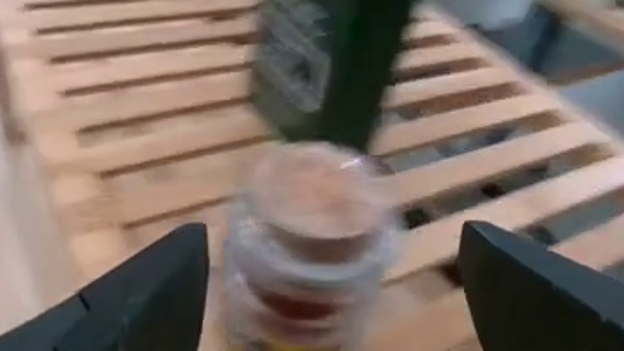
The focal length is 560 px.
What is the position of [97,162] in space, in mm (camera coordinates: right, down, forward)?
(-77, -5, 195)

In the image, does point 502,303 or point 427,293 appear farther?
point 427,293

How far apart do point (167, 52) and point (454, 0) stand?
2.21 metres

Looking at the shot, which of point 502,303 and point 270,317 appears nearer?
point 502,303

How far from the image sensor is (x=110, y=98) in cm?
22.4

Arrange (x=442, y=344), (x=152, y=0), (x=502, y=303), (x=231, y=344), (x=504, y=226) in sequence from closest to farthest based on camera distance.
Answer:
1. (x=502, y=303)
2. (x=231, y=344)
3. (x=442, y=344)
4. (x=504, y=226)
5. (x=152, y=0)

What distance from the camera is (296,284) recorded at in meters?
0.12

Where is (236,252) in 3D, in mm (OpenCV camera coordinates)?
(-17, 17, 126)

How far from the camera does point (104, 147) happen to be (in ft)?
0.66

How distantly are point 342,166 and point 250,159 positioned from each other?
9.1cm

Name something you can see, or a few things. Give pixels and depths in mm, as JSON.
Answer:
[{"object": "tiny jar", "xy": [303, 284], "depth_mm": 117}]

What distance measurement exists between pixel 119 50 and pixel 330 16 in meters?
0.12

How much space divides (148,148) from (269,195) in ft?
0.33

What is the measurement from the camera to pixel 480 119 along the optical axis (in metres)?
0.27

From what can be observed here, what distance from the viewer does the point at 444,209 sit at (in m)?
0.22

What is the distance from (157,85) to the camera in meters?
0.24

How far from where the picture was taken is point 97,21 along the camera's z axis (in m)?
0.27

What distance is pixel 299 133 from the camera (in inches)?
8.19
